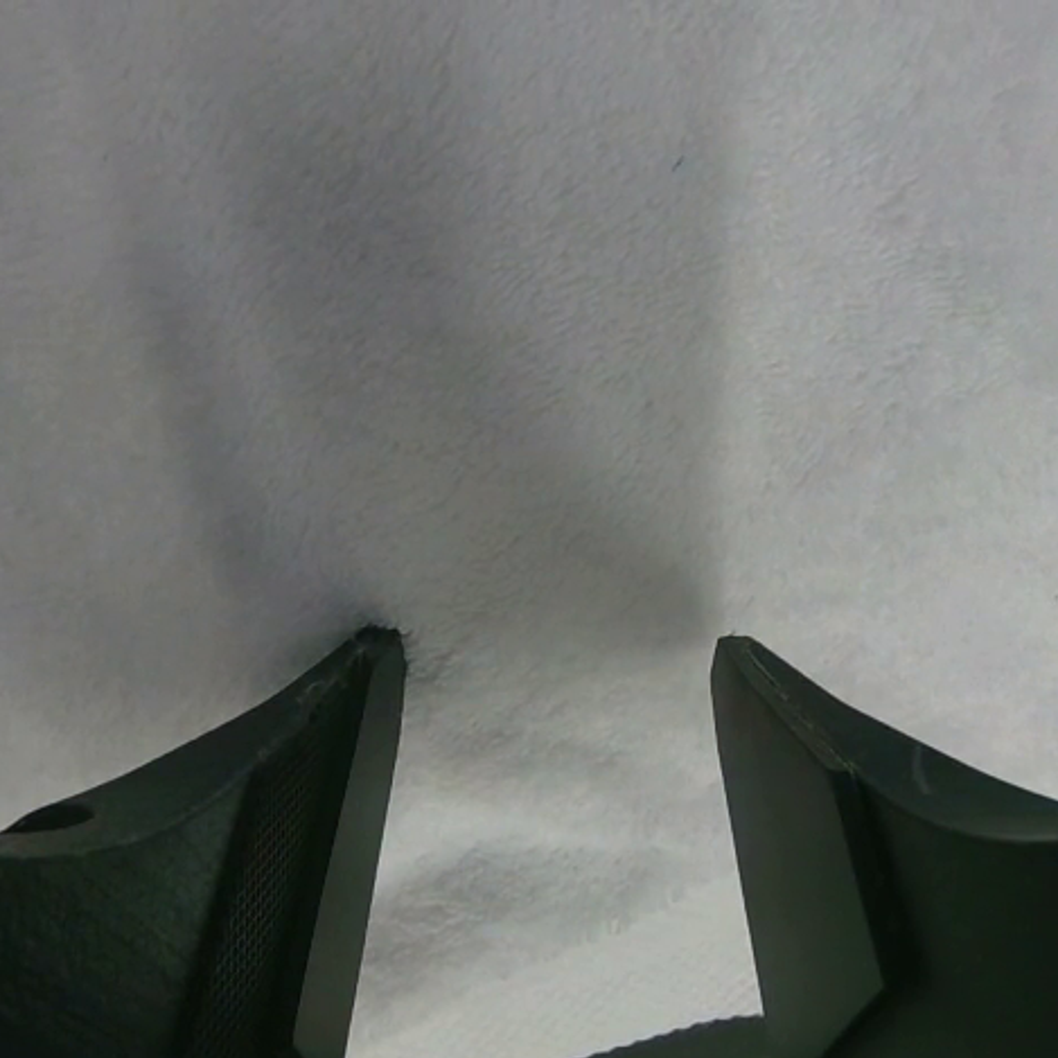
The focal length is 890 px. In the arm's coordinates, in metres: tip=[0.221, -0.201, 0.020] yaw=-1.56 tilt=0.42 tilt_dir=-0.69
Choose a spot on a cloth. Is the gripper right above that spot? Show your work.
Cloth: at (569, 339)
Where the gripper would land: (548, 639)
Offset right in the image ≈ 0.003 m
Offset up in the image ≈ 0.054 m
Image right, in the arm's axes = (cos(yaw), sin(yaw)) = (cos(-1.56), sin(-1.56)) = (0.011, -1.000)
Image up, in the arm's axes = (-sin(yaw), cos(yaw)) = (1.000, 0.011)
Move = offset right × image right + offset up × image up = 0.003 × (0.011, -1.000) + 0.054 × (1.000, 0.011) = (0.054, -0.002) m
Goal = tip + move = (0.221, -0.201) + (0.054, -0.002) = (0.275, -0.203) m
Length of the move = √(0.054² + (-0.002)²) = 0.054 m
Lined up (within 0.02 m)? 0.054 ≥ 0.02, so no
